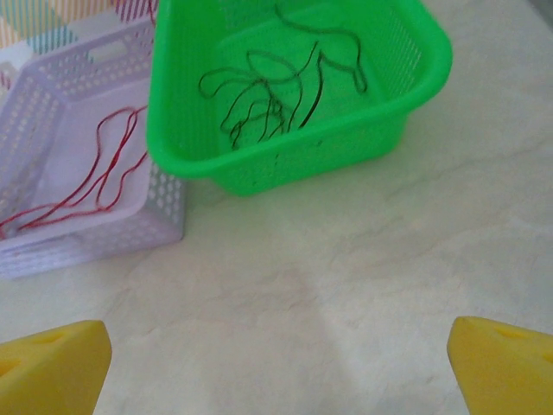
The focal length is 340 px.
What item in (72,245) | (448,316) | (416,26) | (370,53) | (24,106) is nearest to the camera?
(448,316)

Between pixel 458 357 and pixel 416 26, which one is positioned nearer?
pixel 458 357

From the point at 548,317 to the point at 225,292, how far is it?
9.79 inches

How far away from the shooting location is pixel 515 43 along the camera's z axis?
367mm

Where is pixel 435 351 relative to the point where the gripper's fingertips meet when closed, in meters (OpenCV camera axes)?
(0.116, 0.068, 0.151)

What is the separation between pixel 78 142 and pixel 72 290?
24.2cm

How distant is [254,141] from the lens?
15.44 inches

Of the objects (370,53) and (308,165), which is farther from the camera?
(370,53)

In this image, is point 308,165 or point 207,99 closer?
point 308,165

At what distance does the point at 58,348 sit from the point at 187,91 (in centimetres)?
35.8

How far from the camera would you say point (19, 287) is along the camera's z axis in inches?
15.36

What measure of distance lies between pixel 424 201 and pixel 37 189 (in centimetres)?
49.3

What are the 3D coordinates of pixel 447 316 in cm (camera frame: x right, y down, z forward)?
(13.1, 8.1, 25.3)

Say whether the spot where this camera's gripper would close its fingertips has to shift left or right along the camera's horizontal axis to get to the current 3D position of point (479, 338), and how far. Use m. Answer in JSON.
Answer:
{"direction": "right", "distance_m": 0.048}

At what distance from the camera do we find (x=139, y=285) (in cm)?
34.5

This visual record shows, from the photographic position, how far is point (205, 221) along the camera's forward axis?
1.187ft

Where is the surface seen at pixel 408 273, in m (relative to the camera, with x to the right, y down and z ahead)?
(0.111, 0.053, 0.277)

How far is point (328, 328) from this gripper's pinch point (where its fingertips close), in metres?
0.195

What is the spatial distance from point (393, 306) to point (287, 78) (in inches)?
12.09

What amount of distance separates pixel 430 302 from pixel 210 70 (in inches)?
15.90

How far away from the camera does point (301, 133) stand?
254mm

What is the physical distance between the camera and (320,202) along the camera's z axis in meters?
0.334

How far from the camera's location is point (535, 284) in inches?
9.76

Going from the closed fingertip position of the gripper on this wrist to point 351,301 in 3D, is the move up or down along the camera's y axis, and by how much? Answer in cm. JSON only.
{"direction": "down", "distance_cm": 4.1}

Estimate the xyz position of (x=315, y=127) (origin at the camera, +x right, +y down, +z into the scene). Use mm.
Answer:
(32, -60, 253)

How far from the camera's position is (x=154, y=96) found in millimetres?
334

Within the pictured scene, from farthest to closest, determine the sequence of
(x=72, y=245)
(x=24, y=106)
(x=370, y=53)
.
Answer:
1. (x=24, y=106)
2. (x=370, y=53)
3. (x=72, y=245)
